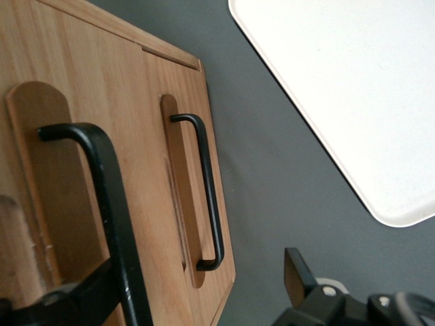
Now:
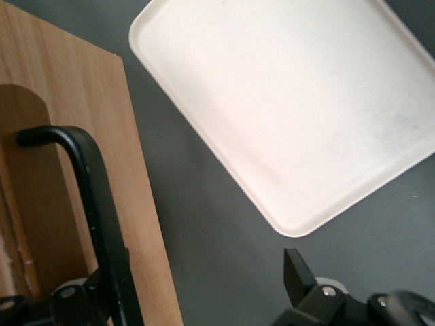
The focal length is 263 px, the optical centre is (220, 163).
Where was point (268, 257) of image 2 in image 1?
[359, 245]
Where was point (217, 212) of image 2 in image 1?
[307, 193]
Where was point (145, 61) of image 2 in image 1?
[243, 24]
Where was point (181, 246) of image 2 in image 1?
[261, 226]
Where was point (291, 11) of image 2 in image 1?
out of view
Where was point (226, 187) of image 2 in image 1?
[321, 168]
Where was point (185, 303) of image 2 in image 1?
[259, 284]
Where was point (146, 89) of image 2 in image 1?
[240, 56]
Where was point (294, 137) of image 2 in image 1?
[411, 118]
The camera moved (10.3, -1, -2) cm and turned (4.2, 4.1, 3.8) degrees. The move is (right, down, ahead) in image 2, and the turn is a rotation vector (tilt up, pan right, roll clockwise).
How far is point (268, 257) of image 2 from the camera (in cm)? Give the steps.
Same point in image 1: (359, 245)
Lens distortion: small
Without the rotation = (359, 245) rotated by (-4.2, -4.1, -3.8) degrees = (344, 255)
Disparity in x = 344 - 268 = 76 px
Pixels from centre = 344 - 220 = 124 px
Depth = (focal length * move right - pixels from centre * move ahead) / disparity = (263 * 10.3 - 124 * (-2)) / 76 = (2708.9 - (-248)) / 76 = 2956.9 / 76 = 38.9 cm
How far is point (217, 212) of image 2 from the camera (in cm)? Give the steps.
Same point in image 1: (307, 193)
Lens distortion: small
Without the rotation = (307, 193) rotated by (-4.2, -4.1, -3.8) degrees = (290, 207)
Disparity in x = 290 - 217 = 73 px
Pixels from centre = 290 - 220 = 70 px
Depth = (focal length * move right - pixels from centre * move ahead) / disparity = (263 * 10.3 - 70 * (-2)) / 73 = (2708.9 - (-140)) / 73 = 2848.9 / 73 = 39.0 cm
